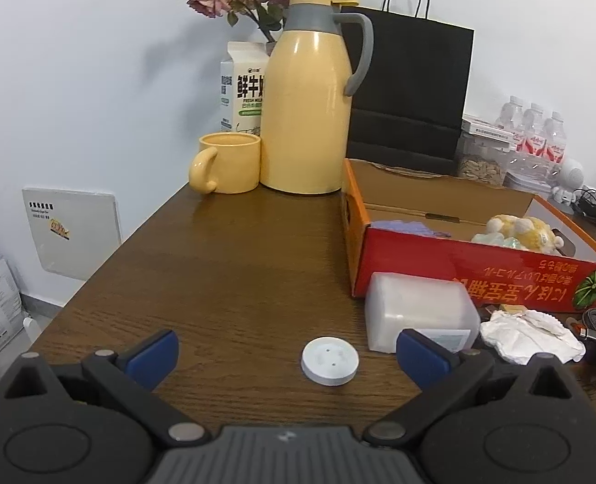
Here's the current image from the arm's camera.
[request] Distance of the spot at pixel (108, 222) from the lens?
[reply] 90 cm
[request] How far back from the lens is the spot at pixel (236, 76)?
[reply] 52 cm
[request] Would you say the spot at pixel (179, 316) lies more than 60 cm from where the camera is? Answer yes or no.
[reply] no
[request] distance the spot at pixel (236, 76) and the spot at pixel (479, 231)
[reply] 46 cm
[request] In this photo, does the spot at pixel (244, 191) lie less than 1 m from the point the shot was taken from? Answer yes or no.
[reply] yes
